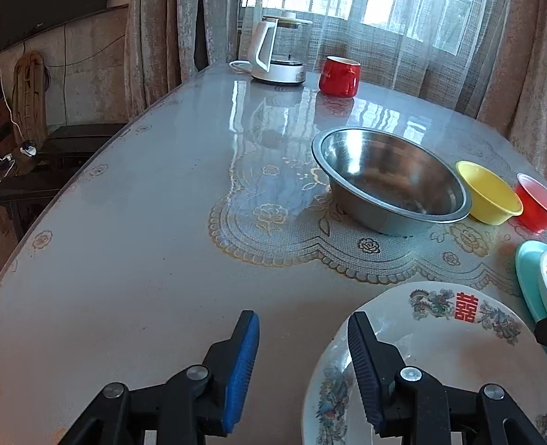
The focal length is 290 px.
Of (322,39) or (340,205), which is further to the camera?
(322,39)

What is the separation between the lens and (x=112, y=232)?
23.5cm

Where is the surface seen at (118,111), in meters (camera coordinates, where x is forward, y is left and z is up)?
(1.233, 0.802, 0.572)

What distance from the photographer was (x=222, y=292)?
0.661 feet

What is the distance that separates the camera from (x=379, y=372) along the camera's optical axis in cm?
7.4

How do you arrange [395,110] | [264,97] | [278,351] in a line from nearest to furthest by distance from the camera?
[278,351] → [264,97] → [395,110]

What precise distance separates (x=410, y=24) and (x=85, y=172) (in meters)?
1.166

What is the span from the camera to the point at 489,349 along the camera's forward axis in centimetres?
15.0

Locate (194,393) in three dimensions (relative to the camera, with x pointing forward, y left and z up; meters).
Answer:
(0.068, 0.023, -0.047)

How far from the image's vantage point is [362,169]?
32.7 cm

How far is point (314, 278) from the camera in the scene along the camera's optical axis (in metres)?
0.218

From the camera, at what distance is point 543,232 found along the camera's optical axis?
316 millimetres

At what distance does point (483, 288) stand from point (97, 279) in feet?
1.155

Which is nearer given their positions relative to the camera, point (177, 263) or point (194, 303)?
point (194, 303)

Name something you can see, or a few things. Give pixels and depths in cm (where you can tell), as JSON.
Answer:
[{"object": "red mug", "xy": [339, 75], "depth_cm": 55.1}, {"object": "glass-topped table", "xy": [127, 253]}, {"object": "white kettle", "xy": [276, 57], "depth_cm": 58.4}]

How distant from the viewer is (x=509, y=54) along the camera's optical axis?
0.646 m

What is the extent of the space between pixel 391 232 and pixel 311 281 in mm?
95

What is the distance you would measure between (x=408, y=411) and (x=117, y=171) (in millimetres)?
357
